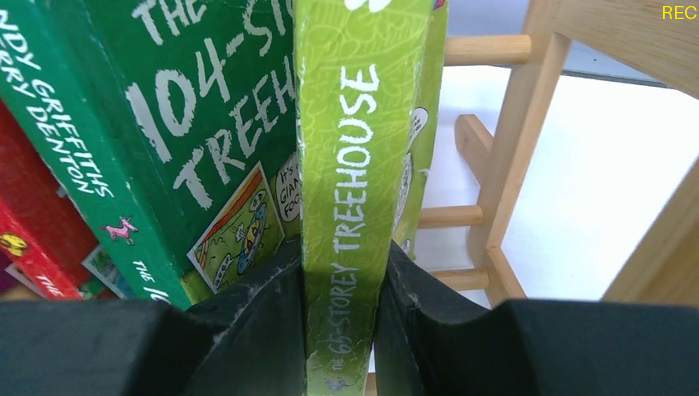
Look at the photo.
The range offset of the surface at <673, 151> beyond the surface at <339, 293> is 21 cm.
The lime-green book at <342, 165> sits 7 cm from the camera.
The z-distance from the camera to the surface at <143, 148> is 7 cm.
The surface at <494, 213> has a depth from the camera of 24 cm.
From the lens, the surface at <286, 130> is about 13 cm away.
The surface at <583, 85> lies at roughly 32 cm from the camera.
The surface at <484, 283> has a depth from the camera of 25 cm.
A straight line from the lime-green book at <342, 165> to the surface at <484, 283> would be 21 cm long.
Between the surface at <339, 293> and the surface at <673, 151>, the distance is 37 cm.
